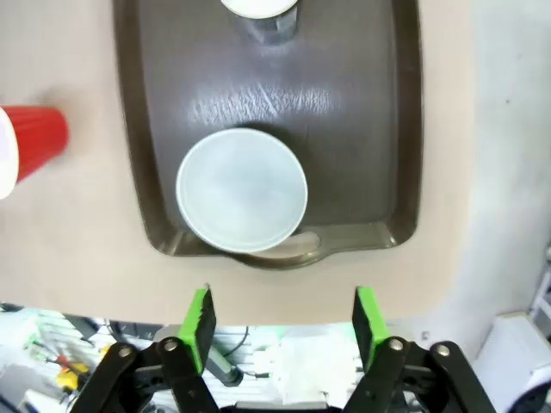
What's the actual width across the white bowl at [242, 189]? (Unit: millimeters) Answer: 118
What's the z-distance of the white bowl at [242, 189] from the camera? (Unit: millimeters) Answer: 309
